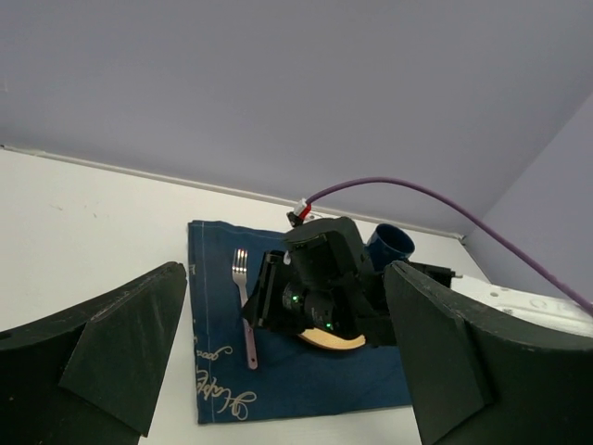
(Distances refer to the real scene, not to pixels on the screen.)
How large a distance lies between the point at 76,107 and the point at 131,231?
0.254 m

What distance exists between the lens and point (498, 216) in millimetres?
1015

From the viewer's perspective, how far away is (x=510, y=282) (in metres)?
0.948

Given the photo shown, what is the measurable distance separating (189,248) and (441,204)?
694 mm

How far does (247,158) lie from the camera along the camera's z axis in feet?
2.541

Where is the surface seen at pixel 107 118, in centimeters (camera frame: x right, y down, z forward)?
(-35.1, -20.1, 65.9)

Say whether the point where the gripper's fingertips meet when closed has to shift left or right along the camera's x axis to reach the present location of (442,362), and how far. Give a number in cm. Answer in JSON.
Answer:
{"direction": "right", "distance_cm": 4.3}

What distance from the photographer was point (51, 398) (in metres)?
0.070

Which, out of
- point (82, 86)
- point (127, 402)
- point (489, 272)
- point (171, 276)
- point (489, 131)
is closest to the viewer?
point (127, 402)

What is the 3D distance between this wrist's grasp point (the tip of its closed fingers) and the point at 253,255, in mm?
514

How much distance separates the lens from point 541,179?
35.98 inches

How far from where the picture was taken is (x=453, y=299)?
9.9 cm

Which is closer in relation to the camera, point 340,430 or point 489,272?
point 340,430

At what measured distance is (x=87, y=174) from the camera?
2.164ft

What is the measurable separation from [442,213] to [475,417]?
1005mm

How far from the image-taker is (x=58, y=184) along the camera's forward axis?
61.3 centimetres

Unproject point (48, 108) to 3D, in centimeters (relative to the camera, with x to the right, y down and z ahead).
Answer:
(-43.8, -21.0, 62.8)

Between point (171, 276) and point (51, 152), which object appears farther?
point (51, 152)

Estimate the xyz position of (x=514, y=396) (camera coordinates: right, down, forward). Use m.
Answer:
(0.038, 0.029, 0.062)

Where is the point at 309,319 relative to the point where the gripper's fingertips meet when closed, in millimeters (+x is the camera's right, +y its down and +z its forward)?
(17, 81, 234)

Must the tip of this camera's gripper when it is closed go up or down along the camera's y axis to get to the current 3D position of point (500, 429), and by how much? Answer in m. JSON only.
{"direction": "down", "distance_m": 0.024}

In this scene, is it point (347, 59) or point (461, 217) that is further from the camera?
point (461, 217)

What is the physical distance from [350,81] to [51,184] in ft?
1.872

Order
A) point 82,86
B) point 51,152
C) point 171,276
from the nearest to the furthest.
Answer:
point 171,276, point 82,86, point 51,152

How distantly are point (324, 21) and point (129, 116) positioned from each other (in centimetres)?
39.2

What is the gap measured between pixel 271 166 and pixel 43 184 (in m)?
0.421

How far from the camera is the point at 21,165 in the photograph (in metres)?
0.614
